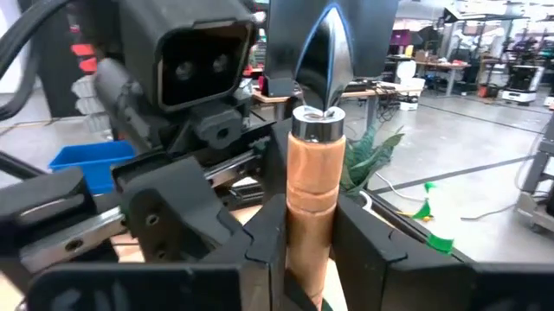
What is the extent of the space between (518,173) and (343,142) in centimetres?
355.4

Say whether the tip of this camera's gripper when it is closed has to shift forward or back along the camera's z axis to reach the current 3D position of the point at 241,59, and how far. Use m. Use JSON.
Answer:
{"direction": "forward", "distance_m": 0.031}

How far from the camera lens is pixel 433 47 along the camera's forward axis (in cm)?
517.2

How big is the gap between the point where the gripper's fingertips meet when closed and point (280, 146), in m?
0.041

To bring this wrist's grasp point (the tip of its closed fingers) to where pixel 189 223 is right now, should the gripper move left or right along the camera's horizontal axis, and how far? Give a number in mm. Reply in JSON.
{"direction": "left", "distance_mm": 46}

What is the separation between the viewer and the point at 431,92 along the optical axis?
5841 mm

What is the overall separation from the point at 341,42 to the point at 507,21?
6409mm

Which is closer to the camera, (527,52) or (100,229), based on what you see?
(100,229)

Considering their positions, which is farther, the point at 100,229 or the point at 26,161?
the point at 26,161

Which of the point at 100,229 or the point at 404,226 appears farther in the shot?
the point at 404,226

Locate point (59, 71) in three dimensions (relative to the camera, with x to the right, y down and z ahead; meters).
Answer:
(-2.641, -1.040, 3.336)

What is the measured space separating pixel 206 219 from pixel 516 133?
5.069 m

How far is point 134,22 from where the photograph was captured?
0.377 feet

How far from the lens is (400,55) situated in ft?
16.150

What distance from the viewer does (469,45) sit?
4.988 metres

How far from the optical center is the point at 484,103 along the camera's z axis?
5.237 meters

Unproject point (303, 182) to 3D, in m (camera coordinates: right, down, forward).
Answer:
(0.007, 0.007, 0.082)

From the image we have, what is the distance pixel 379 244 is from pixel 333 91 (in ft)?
0.131

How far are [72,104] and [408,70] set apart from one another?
5171 millimetres

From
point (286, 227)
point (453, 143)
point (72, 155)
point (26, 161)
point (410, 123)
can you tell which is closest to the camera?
point (286, 227)

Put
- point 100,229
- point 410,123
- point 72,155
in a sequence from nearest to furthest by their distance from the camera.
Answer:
point 100,229, point 72,155, point 410,123

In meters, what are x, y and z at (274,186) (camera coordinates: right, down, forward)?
(-0.002, 0.016, 0.155)

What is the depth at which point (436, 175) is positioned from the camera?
268.8 centimetres

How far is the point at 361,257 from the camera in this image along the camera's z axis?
72 mm

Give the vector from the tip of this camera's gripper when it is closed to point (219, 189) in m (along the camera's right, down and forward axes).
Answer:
(-0.045, 0.000, 0.053)

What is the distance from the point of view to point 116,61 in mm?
172

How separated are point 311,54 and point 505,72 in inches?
253.78
